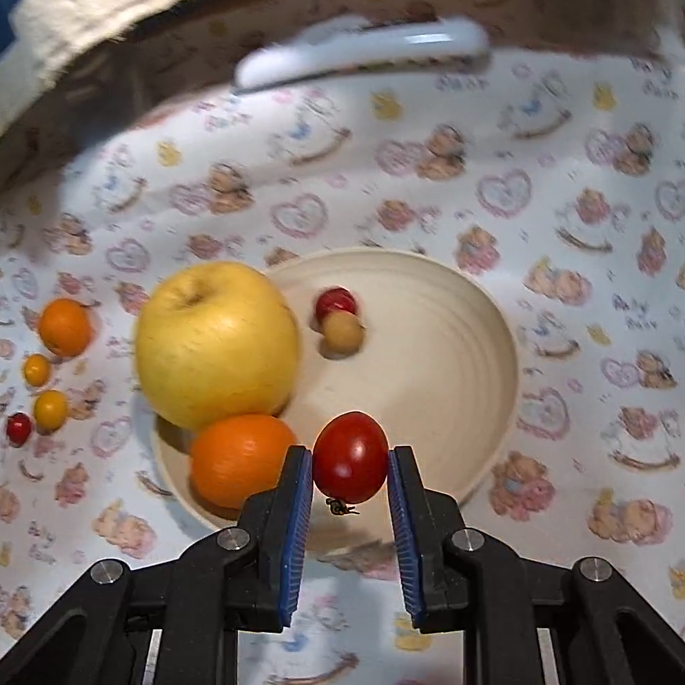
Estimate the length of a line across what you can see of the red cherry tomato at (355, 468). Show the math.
Real span ≈ 2.7 cm
Edges: (329, 421), (371, 497)
Apparent span = sqrt((371 - 329)^2 + (497 - 421)^2) = 87 px
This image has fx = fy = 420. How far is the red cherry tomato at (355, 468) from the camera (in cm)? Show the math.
Depth = focal length * real span / apparent span = 420 * 2.7 / 87 = 13.0 cm
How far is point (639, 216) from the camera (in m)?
0.226
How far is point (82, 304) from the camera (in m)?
0.312
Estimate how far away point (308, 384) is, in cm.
23.5
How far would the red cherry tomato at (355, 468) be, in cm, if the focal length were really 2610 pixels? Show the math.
Depth = focal length * real span / apparent span = 2610 * 2.7 / 87 = 81.0 cm
